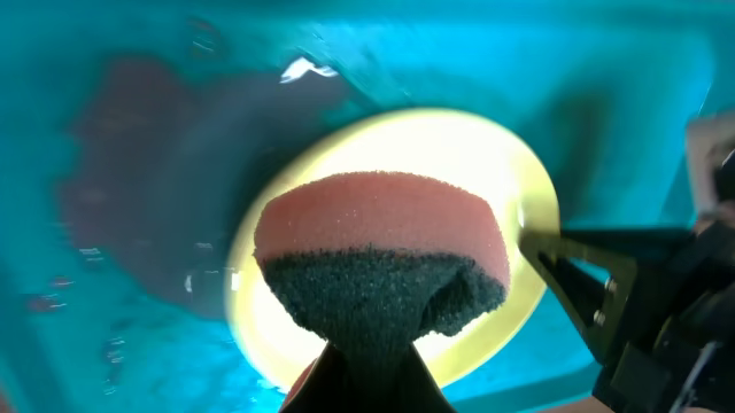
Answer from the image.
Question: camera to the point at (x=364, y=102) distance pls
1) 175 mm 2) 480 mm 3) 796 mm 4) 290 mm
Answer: 1)

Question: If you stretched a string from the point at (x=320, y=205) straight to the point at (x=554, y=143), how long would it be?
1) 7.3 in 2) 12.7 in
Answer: 1)

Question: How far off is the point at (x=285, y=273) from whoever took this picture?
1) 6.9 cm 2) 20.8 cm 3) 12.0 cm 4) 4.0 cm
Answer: 1)

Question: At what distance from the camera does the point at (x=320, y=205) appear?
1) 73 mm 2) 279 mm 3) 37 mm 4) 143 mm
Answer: 1)

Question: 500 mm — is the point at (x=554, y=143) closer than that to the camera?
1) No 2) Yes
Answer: 2)

